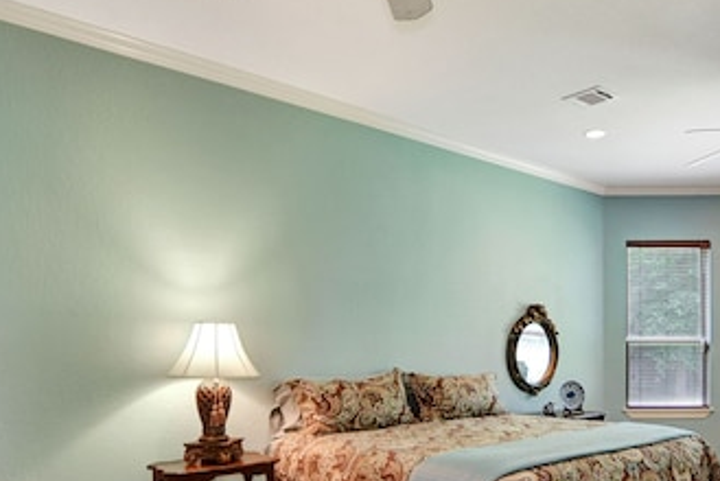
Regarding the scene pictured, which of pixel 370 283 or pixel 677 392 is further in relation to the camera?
pixel 677 392

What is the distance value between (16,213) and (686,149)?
446cm

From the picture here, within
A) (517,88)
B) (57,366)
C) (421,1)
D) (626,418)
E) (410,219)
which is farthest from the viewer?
(626,418)

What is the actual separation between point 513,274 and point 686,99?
2.01 meters

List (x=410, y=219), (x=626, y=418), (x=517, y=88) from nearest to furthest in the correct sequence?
(x=517, y=88), (x=410, y=219), (x=626, y=418)

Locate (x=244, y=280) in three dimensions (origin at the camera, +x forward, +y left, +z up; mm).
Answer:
(3893, 652, -258)

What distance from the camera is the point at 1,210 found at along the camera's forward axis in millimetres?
3254

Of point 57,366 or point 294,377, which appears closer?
point 57,366

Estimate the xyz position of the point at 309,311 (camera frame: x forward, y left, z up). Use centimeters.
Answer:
(410, 30, -47)

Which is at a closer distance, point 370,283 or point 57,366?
point 57,366

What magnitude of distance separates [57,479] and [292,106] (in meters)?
2.47

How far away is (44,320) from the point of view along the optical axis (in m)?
3.27

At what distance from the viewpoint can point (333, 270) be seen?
4256 mm

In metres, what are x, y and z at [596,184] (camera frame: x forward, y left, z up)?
(6.07, -2.33, 0.54)

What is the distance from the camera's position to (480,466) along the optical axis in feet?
8.19

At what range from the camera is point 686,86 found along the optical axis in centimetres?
367

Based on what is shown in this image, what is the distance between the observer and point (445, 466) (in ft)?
8.53

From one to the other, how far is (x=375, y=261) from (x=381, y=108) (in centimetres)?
102

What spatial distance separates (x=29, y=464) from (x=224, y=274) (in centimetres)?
134

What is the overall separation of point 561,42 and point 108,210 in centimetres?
245

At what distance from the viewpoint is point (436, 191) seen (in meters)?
4.89

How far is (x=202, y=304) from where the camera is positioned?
3729 millimetres

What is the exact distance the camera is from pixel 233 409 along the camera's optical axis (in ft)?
12.1
